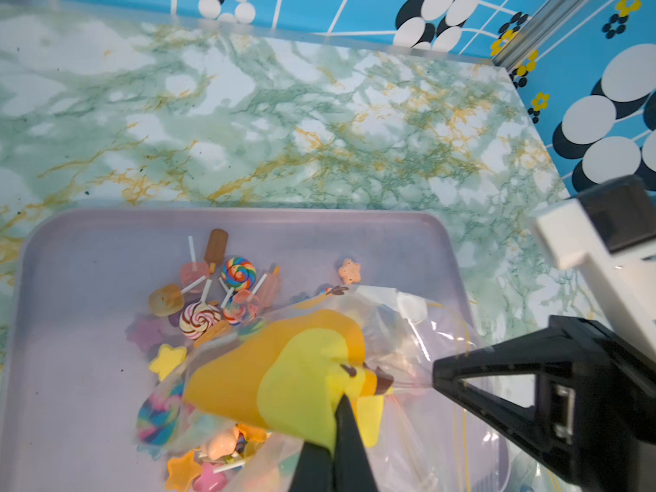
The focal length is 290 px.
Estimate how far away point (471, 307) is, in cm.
33.4
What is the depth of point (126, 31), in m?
0.281
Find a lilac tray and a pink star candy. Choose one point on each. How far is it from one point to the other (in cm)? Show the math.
Lilac tray: pixel (70, 470), depth ≈ 17.7 cm
Pink star candy: pixel (145, 332), depth ≈ 21.4 cm
Gap in the image plane ≈ 7.2 cm
Depth gap = 21.4 - 17.7 = 3.7 cm
Distance = √(gap in the image plane² + depth gap²) = √(7.2² + 3.7²) = 8.1 cm
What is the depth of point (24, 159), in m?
0.218
